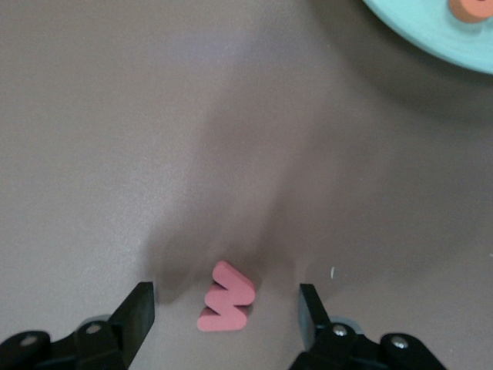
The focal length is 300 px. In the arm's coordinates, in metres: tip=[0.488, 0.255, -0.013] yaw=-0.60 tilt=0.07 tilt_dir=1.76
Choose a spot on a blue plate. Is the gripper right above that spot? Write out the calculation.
Blue plate: at (425, 22)
Spot straight below the gripper: (228, 294)
Error right in the image ≈ 0.095 m
Error up in the image ≈ 0.135 m
Image right, in the arm's axes = (cos(yaw), sin(yaw)) = (cos(-0.60), sin(-0.60)) = (0.825, -0.565)
Image up, in the arm's axes = (-sin(yaw), cos(yaw)) = (0.565, 0.825)
Move = error right × image right + error up × image up = 0.095 × (0.825, -0.565) + 0.135 × (0.565, 0.825) = (0.155, 0.058) m
Goal = tip + move = (0.488, 0.255) + (0.155, 0.058) = (0.643, 0.313) m
Distance to move = √(0.155² + 0.058²) = 0.165 m
Lined up (within 0.02 m)? 0.165 ≥ 0.02, so no
